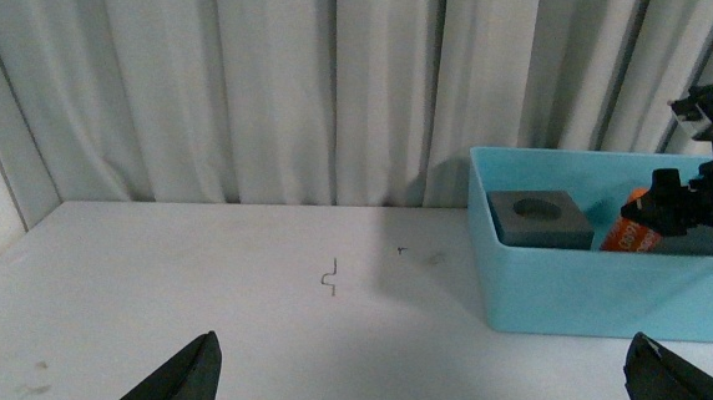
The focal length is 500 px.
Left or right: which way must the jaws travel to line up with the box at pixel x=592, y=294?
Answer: right
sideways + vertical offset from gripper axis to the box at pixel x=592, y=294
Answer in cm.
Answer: right 19.3 cm, down 19.9 cm
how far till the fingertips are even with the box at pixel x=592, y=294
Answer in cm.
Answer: roughly 28.0 cm
